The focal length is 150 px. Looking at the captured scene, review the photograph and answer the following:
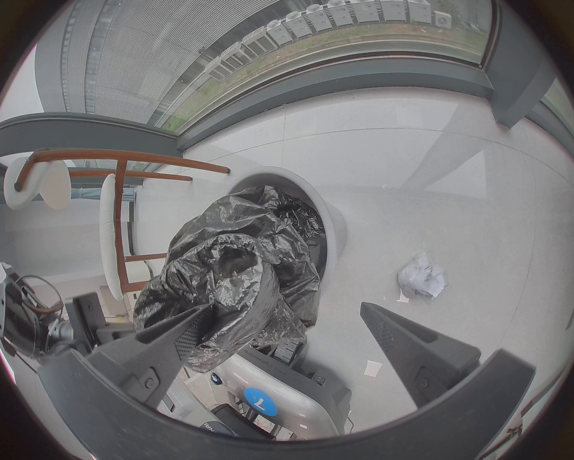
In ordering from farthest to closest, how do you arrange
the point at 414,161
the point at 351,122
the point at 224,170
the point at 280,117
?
the point at 224,170
the point at 280,117
the point at 351,122
the point at 414,161

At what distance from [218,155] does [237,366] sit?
0.797 meters

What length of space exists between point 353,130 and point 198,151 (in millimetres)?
776

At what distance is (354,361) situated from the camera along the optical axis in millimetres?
384

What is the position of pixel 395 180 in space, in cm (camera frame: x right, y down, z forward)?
(26.1, -12.0, 31.4)

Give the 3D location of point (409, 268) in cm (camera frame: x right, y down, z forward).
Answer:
(28.0, 8.5, 29.1)

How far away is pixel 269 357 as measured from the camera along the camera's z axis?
35.6 cm

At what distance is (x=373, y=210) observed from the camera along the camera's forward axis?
0.349 m

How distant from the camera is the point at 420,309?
29.2 cm

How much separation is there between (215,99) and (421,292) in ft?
3.142

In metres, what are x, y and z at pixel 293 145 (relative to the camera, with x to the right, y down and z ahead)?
(0.023, -0.264, 0.445)

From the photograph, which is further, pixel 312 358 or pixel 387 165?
pixel 312 358

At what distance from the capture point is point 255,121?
51.5 centimetres

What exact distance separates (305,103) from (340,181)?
28.8 centimetres

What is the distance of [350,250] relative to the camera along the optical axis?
1.264ft

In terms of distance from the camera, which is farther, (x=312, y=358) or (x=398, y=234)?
(x=312, y=358)

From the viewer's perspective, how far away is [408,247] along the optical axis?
0.310 m

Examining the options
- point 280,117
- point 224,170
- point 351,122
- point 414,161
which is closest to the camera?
point 414,161

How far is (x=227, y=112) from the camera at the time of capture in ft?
1.722

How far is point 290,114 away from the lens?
0.439 m

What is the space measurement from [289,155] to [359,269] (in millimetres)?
389

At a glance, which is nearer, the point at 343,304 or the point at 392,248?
the point at 392,248

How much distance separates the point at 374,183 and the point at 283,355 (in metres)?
0.520
